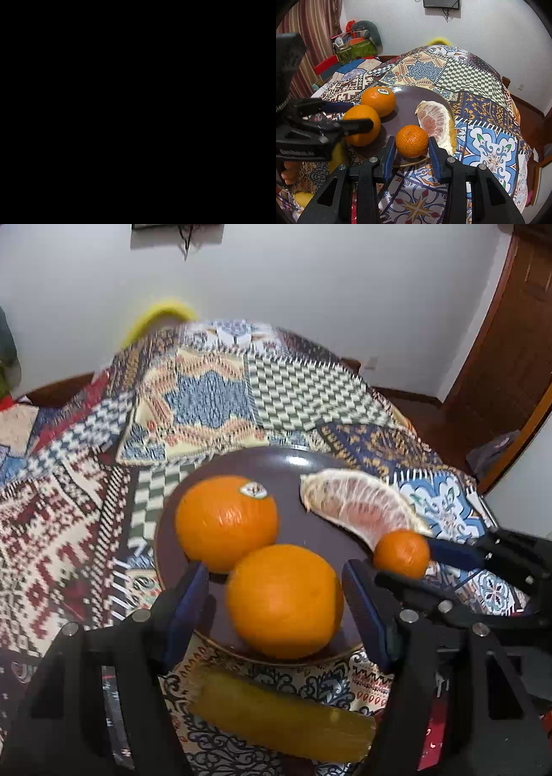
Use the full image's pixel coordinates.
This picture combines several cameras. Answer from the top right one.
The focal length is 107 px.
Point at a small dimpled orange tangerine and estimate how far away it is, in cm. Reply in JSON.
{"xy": [411, 141], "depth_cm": 10.5}
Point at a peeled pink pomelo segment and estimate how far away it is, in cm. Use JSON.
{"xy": [436, 124], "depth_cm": 14.6}
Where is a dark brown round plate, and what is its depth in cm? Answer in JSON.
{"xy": [414, 96], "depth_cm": 23.4}
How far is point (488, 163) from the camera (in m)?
0.12
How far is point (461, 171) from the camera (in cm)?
6.1
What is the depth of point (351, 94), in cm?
25.9
